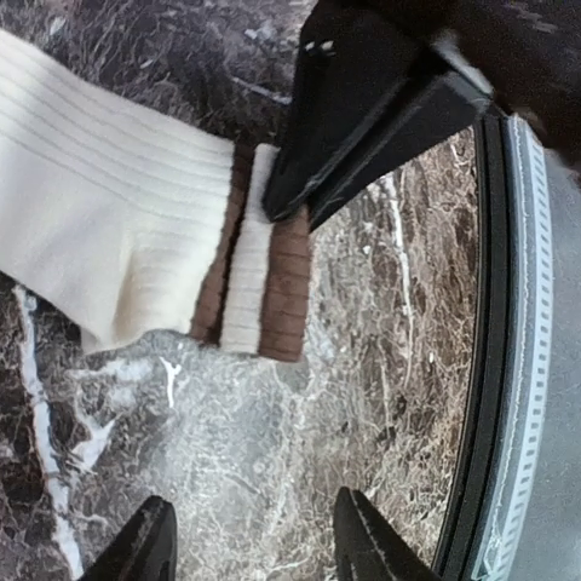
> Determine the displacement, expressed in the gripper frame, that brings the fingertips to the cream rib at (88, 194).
left 5.4 cm, up 6.5 cm, forward 6.6 cm
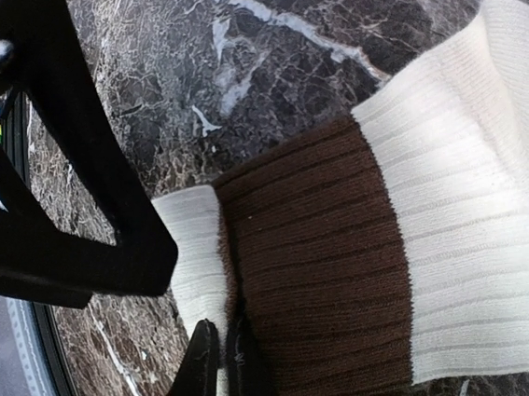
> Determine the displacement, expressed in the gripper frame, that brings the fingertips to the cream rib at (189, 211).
left 1.1 cm, up 3.0 cm, forward 2.7 cm
